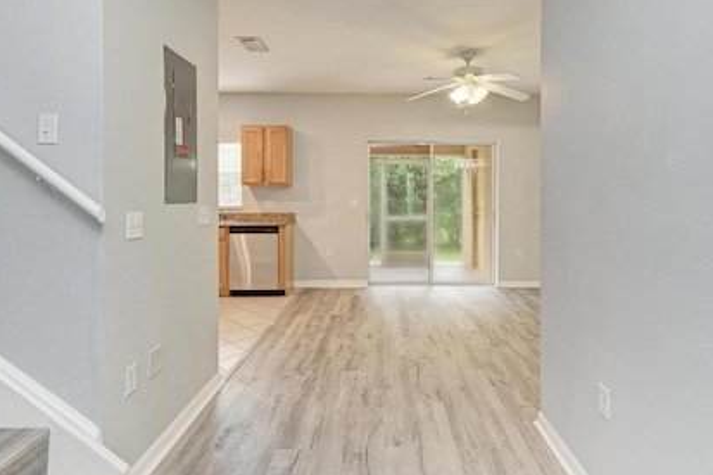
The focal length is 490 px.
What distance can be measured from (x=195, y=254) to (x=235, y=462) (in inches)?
44.8

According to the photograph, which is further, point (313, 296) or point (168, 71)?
point (313, 296)

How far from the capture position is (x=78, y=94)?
77.2 inches

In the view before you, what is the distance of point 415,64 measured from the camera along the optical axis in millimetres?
5037

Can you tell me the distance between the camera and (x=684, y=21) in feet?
4.06

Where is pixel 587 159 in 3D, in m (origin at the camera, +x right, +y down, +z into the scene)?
(0.97, -0.33, 1.95)

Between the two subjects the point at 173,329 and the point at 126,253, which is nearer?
the point at 126,253

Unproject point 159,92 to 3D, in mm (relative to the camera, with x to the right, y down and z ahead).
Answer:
(-955, -720, 2447)

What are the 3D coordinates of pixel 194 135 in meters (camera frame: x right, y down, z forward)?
(-0.92, -0.60, 2.87)

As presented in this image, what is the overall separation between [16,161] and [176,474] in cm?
149

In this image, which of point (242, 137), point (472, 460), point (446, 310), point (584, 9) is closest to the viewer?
point (584, 9)

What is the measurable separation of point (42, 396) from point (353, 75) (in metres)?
4.49

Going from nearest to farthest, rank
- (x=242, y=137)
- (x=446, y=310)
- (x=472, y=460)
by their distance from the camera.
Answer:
1. (x=472, y=460)
2. (x=446, y=310)
3. (x=242, y=137)

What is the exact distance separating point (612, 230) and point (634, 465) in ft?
2.60

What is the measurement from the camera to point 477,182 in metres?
7.04

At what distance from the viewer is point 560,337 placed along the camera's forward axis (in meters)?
2.36

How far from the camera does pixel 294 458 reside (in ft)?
8.05

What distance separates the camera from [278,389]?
10.9 feet

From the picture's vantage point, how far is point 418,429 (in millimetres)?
2718

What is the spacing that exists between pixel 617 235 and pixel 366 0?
2.52 meters

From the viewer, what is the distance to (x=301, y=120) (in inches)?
267

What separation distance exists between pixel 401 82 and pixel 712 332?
5155 millimetres

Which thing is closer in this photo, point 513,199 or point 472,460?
point 472,460
